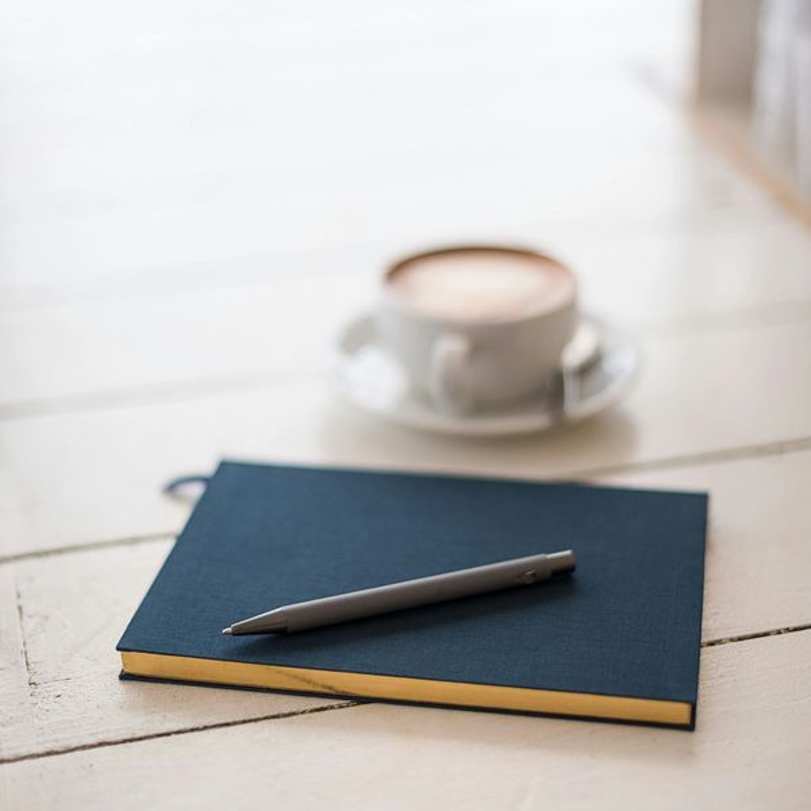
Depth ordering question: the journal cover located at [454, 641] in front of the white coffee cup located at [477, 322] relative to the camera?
Yes

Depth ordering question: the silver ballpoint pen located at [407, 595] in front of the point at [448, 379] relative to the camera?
Yes

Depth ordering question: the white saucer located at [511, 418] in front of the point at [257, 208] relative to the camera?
Yes

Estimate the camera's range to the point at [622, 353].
99.2 cm

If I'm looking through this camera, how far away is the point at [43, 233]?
126.6 cm

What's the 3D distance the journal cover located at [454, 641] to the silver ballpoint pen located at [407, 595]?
3.1 cm

